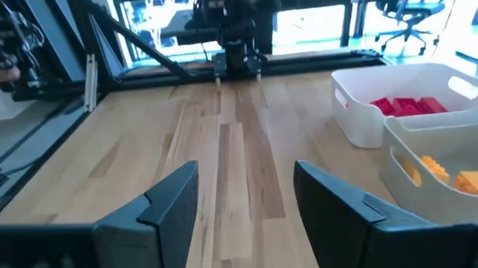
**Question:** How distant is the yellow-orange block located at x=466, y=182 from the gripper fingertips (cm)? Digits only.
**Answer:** 32

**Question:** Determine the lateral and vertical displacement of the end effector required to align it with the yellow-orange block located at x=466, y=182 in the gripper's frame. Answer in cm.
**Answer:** 26 right; 10 down

